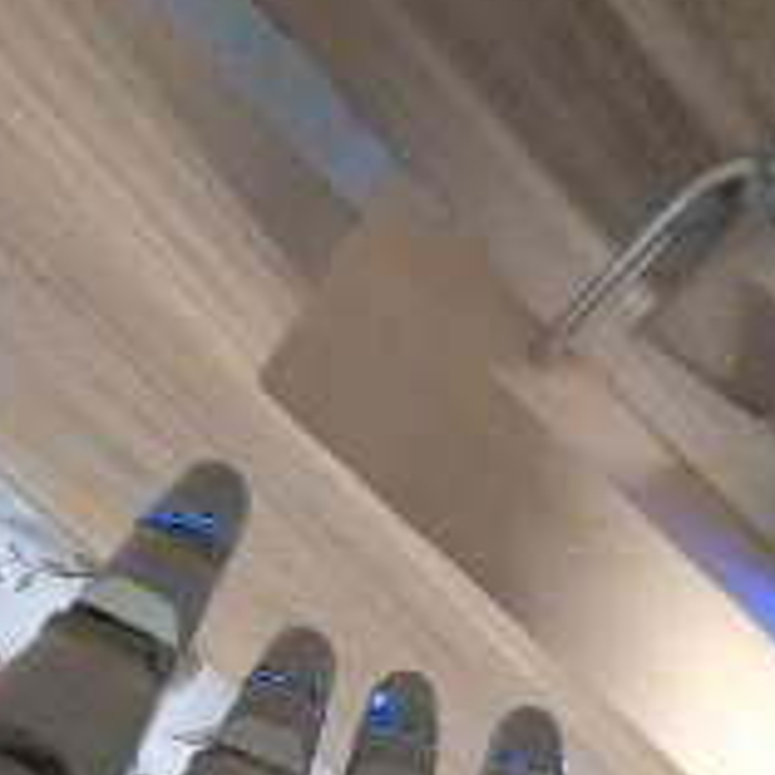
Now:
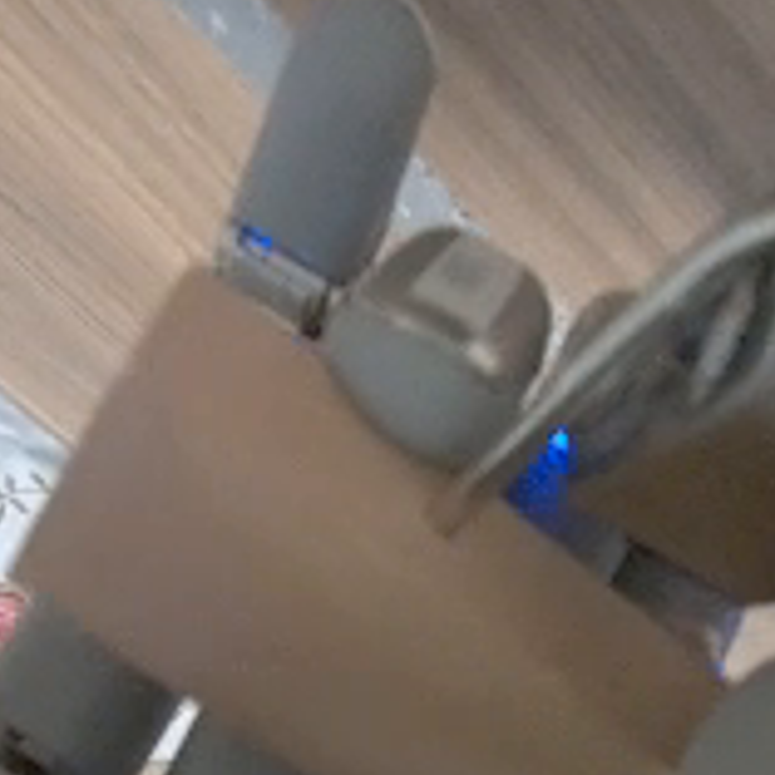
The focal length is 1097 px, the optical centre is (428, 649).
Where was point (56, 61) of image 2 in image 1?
[93, 117]
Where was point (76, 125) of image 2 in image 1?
[104, 181]
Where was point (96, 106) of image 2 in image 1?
[127, 161]
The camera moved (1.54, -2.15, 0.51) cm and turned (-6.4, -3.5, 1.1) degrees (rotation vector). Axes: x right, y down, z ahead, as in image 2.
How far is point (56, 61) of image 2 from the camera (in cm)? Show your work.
Same point in image 1: (93, 117)
Lens distortion: small, but non-square pixels can throw off triangulation
Depth by eye ≈ 23.1 cm
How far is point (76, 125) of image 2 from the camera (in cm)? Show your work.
Same point in image 1: (104, 181)
Lens distortion: small, but non-square pixels can throw off triangulation
Depth by eye ≈ 24.7 cm
